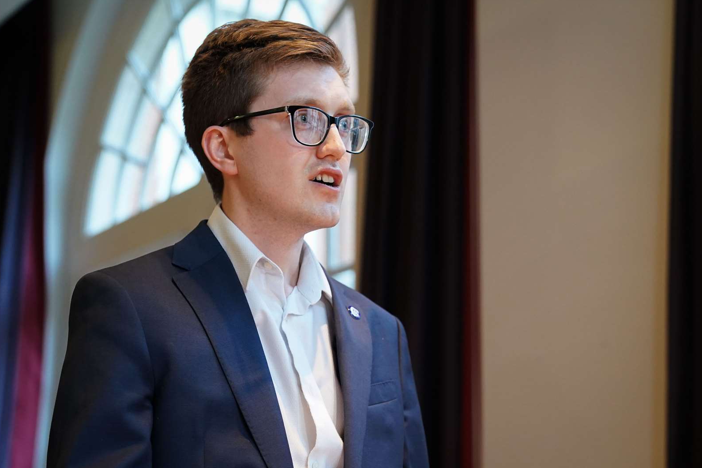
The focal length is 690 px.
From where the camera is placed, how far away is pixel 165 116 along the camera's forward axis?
5.13m

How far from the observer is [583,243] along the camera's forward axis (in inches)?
91.2

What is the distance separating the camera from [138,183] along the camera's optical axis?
5.40 m

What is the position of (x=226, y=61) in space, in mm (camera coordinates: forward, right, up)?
(1665, -298, 413)

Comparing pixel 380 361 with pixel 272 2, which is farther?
pixel 272 2

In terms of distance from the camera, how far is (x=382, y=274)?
2783 millimetres

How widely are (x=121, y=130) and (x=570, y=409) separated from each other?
4.42 metres

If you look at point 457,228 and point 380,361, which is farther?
point 457,228

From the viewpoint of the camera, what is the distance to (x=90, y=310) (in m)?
1.36

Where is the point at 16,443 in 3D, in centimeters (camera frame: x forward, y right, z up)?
(553, -266, -167)

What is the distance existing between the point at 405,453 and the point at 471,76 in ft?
4.79

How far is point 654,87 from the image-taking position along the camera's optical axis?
2207 millimetres

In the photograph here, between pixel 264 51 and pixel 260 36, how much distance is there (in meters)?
0.05

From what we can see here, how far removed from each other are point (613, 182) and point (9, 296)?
5.14 m

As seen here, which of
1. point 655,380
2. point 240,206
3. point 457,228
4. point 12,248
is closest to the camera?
point 240,206

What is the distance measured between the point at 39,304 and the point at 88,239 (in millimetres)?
784

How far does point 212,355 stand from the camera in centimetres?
140

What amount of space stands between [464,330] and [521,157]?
2.17 feet

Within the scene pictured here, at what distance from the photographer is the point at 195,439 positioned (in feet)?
4.36

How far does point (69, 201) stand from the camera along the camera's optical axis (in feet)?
19.5

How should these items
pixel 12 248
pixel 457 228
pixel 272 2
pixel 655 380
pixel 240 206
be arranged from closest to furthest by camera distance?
1. pixel 240 206
2. pixel 655 380
3. pixel 457 228
4. pixel 272 2
5. pixel 12 248

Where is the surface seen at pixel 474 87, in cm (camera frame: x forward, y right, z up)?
(258, 46, 54)

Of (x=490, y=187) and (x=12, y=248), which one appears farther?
(x=12, y=248)
